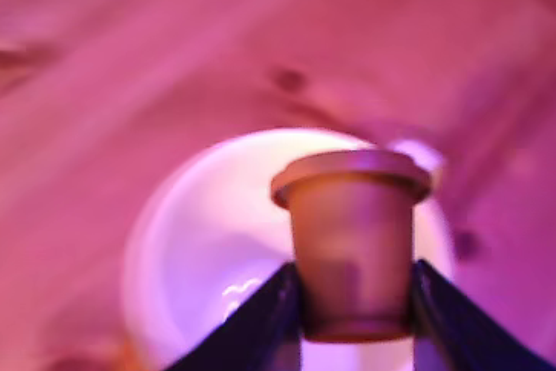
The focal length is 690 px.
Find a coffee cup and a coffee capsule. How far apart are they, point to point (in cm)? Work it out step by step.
Coffee cup: at (192, 246), depth ≈ 19.9 cm
Coffee capsule: at (353, 239), depth ≈ 11.9 cm
Offset across the image ≈ 4.5 cm
Depth offset = 19.9 - 11.9 = 8.0 cm
Total distance = sqrt(offset across the image^2 + depth offset^2) = sqrt(4.5^2 + 8.0^2) = 9.2 cm
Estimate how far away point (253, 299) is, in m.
0.110
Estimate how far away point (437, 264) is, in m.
0.189
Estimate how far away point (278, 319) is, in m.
0.102
